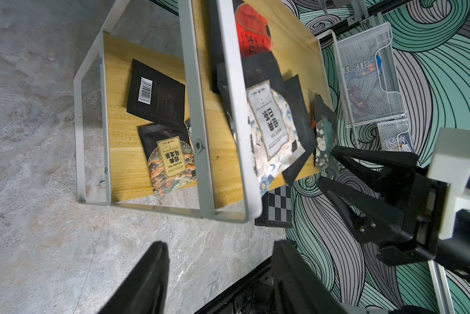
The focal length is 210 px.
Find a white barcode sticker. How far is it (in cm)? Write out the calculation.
Location: (144, 97)
Opposite edges: (144, 103), (146, 78)
Apparent span = sqrt((146 - 144)^2 + (103 - 78)^2) = 25 px
Real span: about 3.4 cm
Distance from the camera = focal length * real span / apparent span = 210 * 3.4 / 25 = 28.6 cm
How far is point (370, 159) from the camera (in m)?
0.255
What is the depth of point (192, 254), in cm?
47.8
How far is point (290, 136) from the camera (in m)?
0.176
